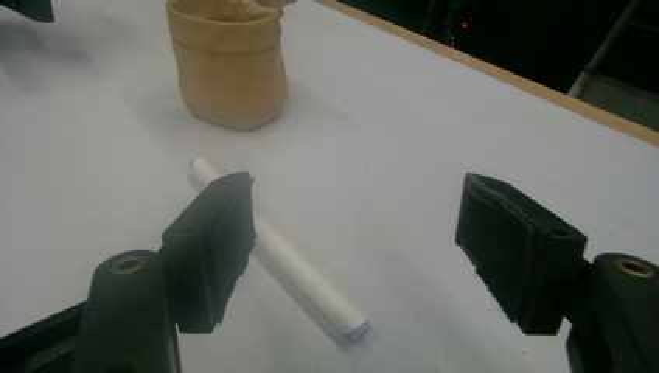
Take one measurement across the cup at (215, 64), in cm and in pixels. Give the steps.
Physical span ≈ 7.6 cm
Endpoints: (177, 68), (282, 58)
Apparent span = √((282 − 177)² + (68 − 58)²) = 105 px
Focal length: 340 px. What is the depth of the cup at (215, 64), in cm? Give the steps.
Distance = focal length × physical span / apparent span = 340 × 7.6 / 105 = 24.6 cm
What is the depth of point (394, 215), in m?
0.212
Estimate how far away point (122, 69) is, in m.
0.313
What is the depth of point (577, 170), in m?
0.274
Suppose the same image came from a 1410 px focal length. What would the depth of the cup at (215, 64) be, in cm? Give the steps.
Distance = focal length × physical span / apparent span = 1410 × 7.6 / 105 = 102.1 cm
